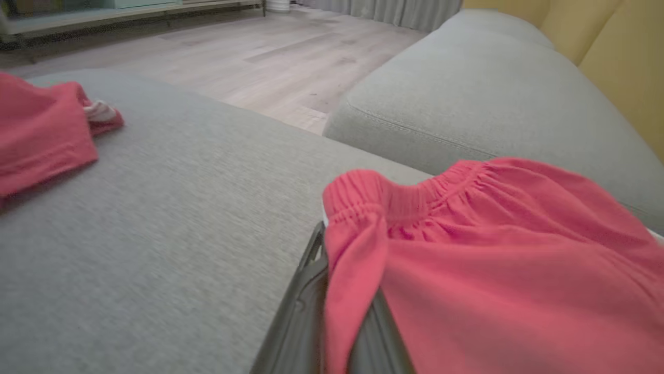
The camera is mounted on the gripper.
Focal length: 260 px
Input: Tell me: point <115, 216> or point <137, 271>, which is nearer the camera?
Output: point <137, 271>
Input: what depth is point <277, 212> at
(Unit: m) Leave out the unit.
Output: 0.161
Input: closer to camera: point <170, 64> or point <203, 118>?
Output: point <203, 118>
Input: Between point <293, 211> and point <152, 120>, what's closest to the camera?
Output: point <293, 211>
